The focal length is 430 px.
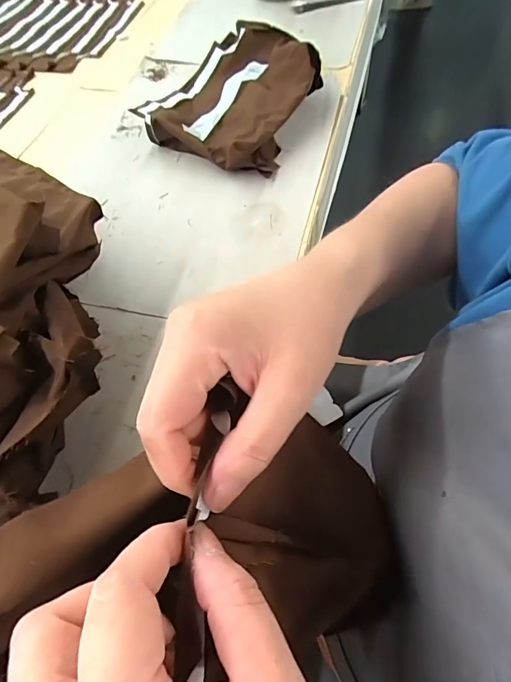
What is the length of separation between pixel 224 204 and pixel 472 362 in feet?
1.227

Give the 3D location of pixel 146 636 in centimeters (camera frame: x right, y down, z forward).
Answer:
(-3.1, 8.3, 12.2)

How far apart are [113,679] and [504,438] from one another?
195 mm

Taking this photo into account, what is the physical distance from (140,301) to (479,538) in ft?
1.245

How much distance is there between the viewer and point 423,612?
8.10 inches

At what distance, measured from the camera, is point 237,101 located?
2.001 ft

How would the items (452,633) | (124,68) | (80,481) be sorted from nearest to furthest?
(452,633) → (80,481) → (124,68)

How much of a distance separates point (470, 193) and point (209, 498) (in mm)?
268

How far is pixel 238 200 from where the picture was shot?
0.536 meters

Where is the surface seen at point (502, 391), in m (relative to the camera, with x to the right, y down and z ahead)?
(0.128, 0.026, 0.223)

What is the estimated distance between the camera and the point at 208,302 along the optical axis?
0.178 meters

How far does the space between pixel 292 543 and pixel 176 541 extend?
0.060 metres

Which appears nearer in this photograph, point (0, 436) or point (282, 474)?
point (282, 474)

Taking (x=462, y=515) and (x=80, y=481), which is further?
(x=80, y=481)

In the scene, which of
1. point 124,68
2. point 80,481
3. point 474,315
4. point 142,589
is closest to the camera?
point 142,589

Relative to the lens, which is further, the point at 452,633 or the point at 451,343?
the point at 451,343

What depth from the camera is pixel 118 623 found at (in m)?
0.121

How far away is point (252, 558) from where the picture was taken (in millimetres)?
176

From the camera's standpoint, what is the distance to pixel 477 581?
190mm

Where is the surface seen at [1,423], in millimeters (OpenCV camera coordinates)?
(-185, 60, 313)

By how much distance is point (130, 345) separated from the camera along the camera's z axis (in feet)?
1.457

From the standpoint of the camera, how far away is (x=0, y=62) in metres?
0.764

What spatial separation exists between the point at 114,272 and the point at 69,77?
0.460m
